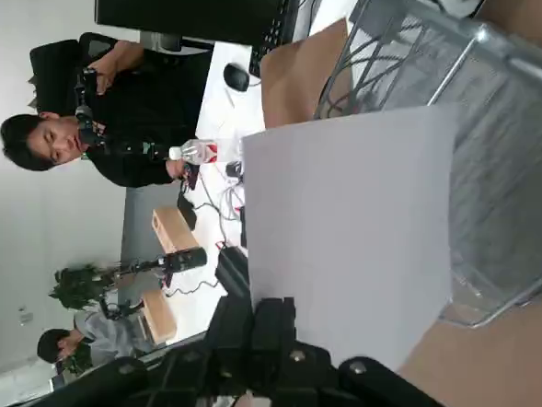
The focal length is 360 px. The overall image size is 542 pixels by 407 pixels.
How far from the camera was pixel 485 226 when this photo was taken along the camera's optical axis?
0.388 metres

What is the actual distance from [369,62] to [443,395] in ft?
1.937

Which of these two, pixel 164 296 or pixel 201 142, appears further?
pixel 164 296

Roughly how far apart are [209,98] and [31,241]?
13.343 ft

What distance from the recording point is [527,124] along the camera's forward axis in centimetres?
33.8

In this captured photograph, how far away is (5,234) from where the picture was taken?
13.019 ft

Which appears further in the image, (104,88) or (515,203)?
(104,88)

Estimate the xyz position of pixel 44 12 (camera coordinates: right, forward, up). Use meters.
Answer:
(-1.987, 3.156, 1.678)

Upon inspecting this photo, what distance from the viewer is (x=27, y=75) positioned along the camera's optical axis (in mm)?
3314

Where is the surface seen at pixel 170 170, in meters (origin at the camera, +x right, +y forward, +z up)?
(-0.453, 1.622, 0.148)

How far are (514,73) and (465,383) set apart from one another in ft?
1.684

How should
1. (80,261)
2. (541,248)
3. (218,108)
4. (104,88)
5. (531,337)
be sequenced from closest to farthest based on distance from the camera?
1. (541,248)
2. (531,337)
3. (218,108)
4. (104,88)
5. (80,261)

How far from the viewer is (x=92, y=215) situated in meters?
4.462

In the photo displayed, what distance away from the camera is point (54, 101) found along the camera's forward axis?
1.565 m

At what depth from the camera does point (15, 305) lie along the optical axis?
451.9cm

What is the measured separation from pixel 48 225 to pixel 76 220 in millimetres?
301

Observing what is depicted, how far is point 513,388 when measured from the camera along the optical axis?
53.2 cm

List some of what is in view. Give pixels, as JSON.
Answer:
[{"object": "mesh", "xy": [511, 166]}]
